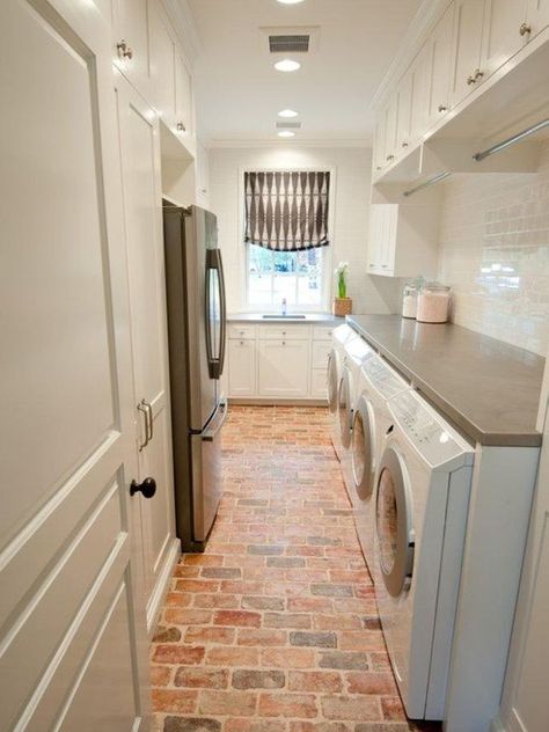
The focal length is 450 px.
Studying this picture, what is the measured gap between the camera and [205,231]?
7.13 ft

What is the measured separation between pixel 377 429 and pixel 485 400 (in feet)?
1.92

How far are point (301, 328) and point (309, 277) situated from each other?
2.89 ft

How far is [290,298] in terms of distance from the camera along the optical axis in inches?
204

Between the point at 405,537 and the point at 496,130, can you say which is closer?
the point at 405,537

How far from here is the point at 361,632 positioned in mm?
1850

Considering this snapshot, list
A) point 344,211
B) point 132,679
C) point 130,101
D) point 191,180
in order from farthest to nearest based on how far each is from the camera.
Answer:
point 344,211, point 191,180, point 130,101, point 132,679

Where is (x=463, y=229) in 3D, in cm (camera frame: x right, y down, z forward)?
(132, -95, 311)

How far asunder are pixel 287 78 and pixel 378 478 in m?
2.80

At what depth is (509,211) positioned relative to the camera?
2.50 metres

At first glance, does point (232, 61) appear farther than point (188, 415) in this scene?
Yes

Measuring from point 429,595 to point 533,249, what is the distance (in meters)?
1.79

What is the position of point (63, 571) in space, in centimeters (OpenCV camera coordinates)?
(-38, 37, 80)

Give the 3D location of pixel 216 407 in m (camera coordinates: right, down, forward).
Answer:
(-0.34, 0.24, 2.59)

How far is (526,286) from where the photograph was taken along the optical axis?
2324mm

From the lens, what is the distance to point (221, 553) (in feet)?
7.74

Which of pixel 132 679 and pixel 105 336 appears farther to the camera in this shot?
pixel 132 679

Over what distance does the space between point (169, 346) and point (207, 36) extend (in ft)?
6.06

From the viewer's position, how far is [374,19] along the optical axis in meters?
2.35

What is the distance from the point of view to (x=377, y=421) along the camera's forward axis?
1.97 metres

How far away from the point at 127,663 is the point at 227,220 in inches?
175

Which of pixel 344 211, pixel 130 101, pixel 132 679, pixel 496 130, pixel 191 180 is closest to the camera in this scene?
pixel 132 679

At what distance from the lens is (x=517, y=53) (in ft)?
4.70
